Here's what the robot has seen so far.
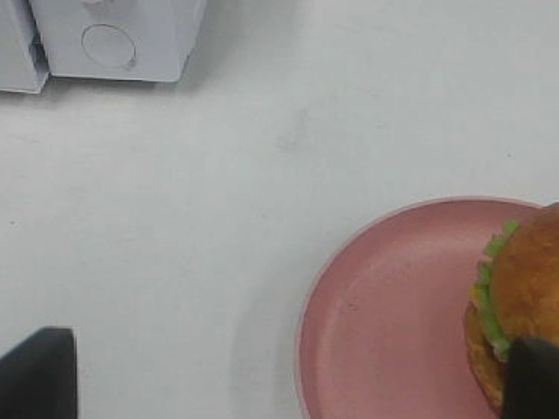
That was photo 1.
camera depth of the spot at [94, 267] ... 44.4 cm
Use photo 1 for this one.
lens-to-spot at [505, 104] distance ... 52.4 cm
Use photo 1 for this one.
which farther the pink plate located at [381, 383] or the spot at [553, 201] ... The spot at [553, 201]
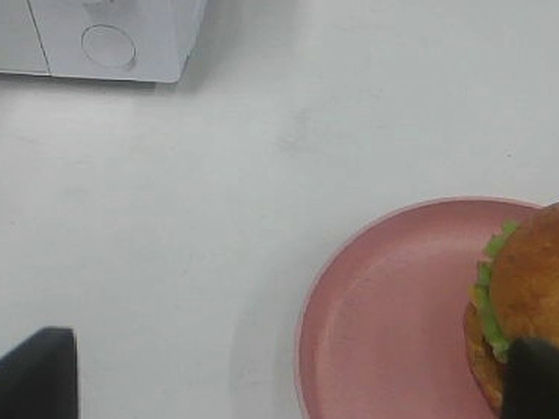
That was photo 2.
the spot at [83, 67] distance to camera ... 53.0 cm
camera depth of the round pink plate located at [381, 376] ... 38.1 cm
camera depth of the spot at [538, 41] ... 56.9 cm
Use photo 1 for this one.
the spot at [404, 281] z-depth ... 41.7 cm
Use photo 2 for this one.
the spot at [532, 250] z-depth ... 30.6 cm
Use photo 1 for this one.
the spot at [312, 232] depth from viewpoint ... 45.4 cm
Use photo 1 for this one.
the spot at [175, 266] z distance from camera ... 44.1 cm
